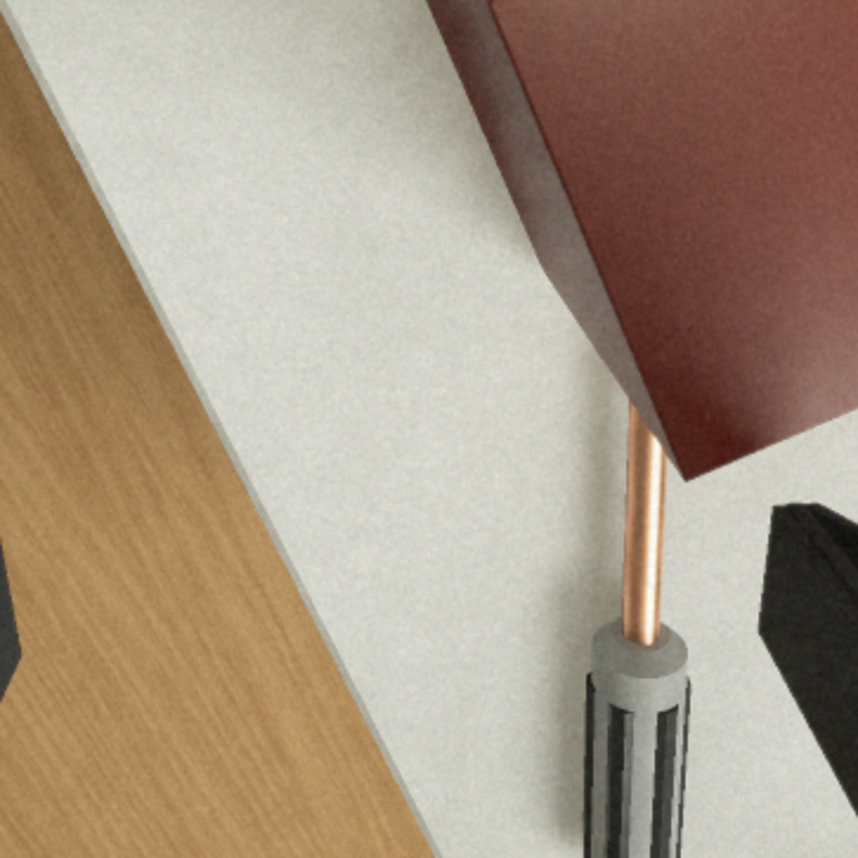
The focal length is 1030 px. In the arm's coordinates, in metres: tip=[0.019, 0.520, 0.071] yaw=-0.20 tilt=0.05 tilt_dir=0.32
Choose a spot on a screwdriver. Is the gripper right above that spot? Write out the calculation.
Screwdriver: pixel (637, 717)
Going straight down, the gripper lands at: (361, 331)
Error right in the image ~ 0.043 m
Error up in the image ~ -0.066 m
Image right, in the arm's axes = (cos(yaw), sin(yaw)) = (cos(-0.20), sin(-0.20)) = (0.980, -0.199)
Image up, in the arm's axes = (-sin(yaw), cos(yaw)) = (0.199, 0.980)
Move = error right * image right + error up * image up = 0.043 * (0.980, -0.199) + (-0.066) * (0.199, 0.980) = (0.029, -0.073) m
Target = tip + move = (0.019, 0.520) + (0.029, -0.073) = (0.048, 0.447) m
Length of the move = sqrt(0.029**2 + (-0.073)**2) = 0.079 m
Lined up (within 0.02 m)? 0.079 >= 0.02, so no
